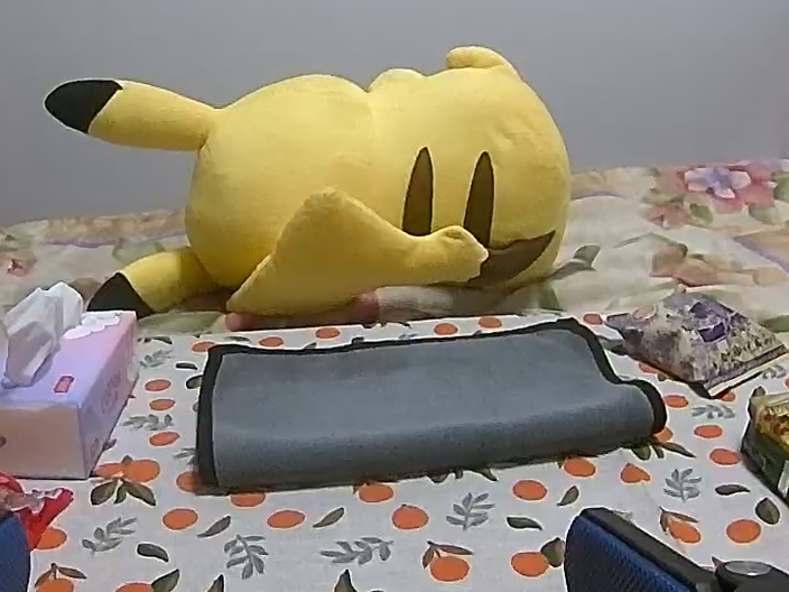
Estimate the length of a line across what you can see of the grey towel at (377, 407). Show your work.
True size ≈ 30.7 cm
Endpoints: (197, 421), (652, 387)
Apparent size = √((652 − 197)² + (421 − 387)²) = 456 px
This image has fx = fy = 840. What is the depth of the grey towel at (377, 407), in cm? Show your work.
Distance from the camera = focal length × true size ÷ apparent size = 840 × 30.7 ÷ 456 = 56.6 cm
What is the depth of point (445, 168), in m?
0.789
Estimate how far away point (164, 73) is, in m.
1.796
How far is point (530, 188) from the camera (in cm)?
78.7
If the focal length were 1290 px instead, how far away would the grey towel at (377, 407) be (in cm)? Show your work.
Distance from the camera = focal length × true size ÷ apparent size = 1290 × 30.7 ÷ 456 = 86.8 cm
